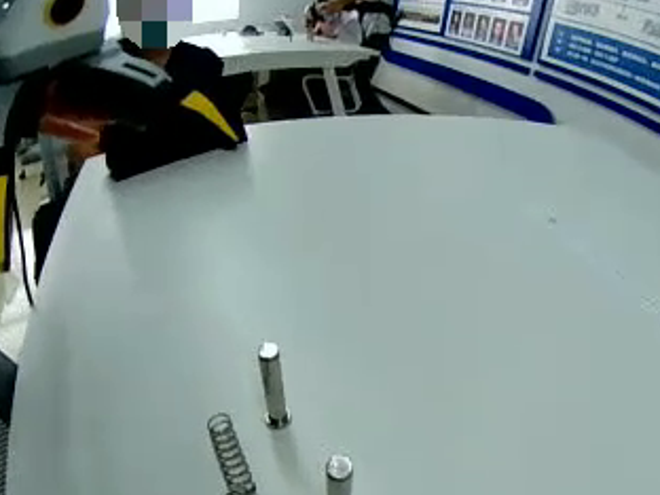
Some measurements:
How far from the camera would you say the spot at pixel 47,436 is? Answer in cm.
around 24.4 cm

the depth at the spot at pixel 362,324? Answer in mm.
around 336 mm

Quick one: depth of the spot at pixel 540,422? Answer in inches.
around 10.0 in

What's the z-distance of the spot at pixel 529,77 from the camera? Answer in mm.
around 2670 mm

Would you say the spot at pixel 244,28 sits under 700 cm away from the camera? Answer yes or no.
yes

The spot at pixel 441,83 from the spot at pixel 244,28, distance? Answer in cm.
around 172.5 cm

